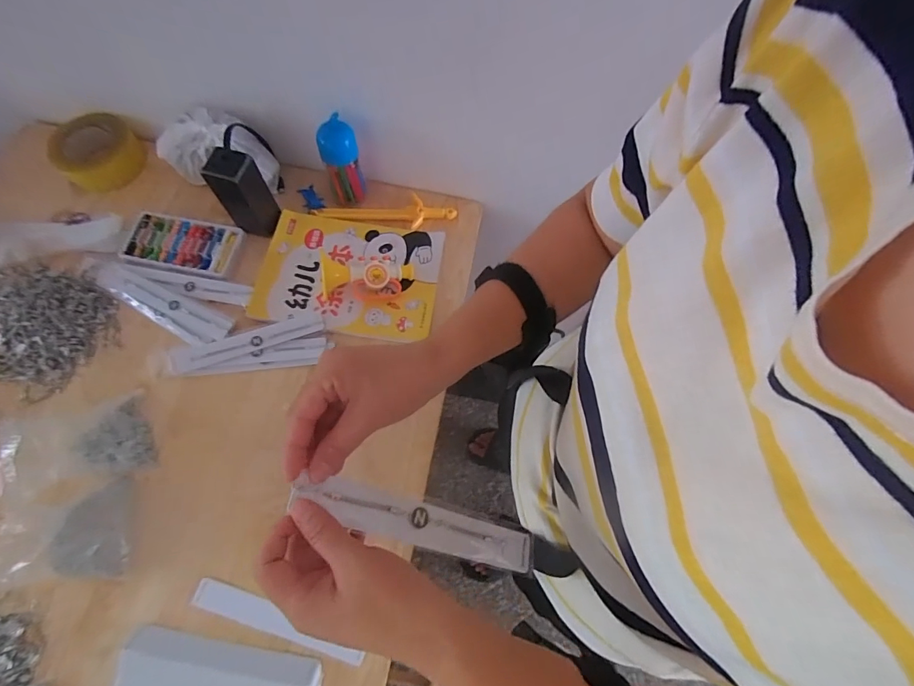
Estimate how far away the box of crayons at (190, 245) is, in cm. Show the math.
Opposite edges: (129, 235), (237, 254)
Physical size ≈ 16.3 cm
Apparent size = √((237 − 129)² + (254 − 235)²) = 110 px
Focal length ≈ 440 px
Distance from the camera = focal length × physical size ÷ apparent size = 440 × 16.3 ÷ 110 = 65.2 cm
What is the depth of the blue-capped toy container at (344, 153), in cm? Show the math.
Opposite edges: (332, 113), (357, 205)
Physical size ≈ 14.0 cm
Apparent size = √((357 − 332)² + (205 − 113)²) = 95 px
Distance from the camera = focal length × physical size ÷ apparent size = 440 × 14.0 ÷ 95 = 64.8 cm
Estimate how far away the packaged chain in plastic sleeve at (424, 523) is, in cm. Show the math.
Opposite edges: (290, 488), (531, 557)
Physical size ≈ 19.0 cm
Apparent size = √((531 − 290)² + (557 − 488)²) = 251 px
Distance from the camera = focal length × physical size ÷ apparent size = 440 × 19.0 ÷ 251 = 33.3 cm
